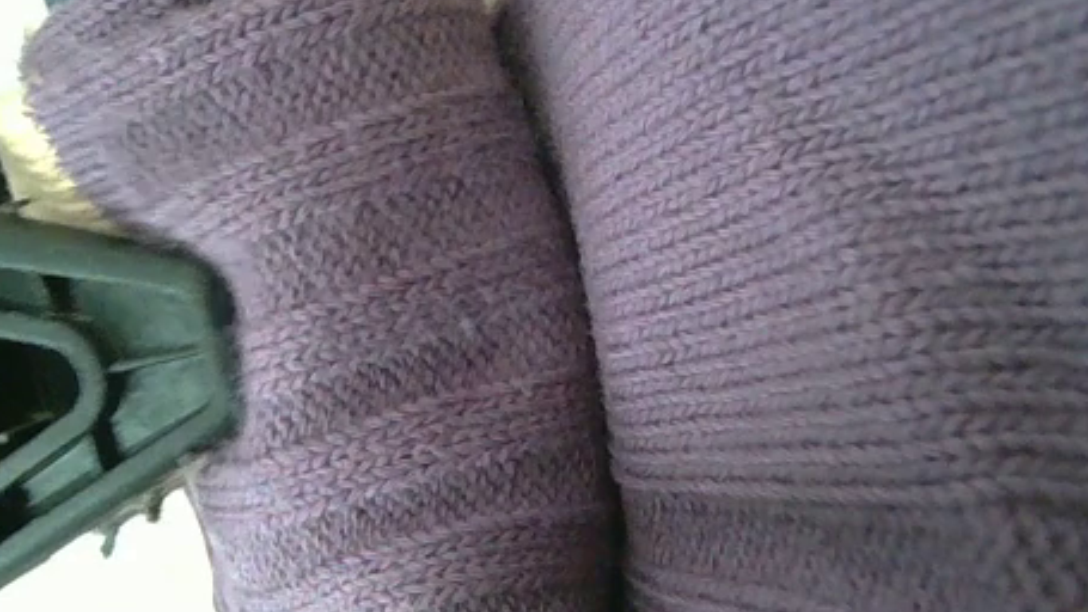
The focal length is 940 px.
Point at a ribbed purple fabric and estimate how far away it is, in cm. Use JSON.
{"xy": [280, 96], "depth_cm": 7.4}
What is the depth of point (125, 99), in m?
0.075
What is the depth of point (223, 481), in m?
0.083
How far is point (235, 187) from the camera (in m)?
0.075
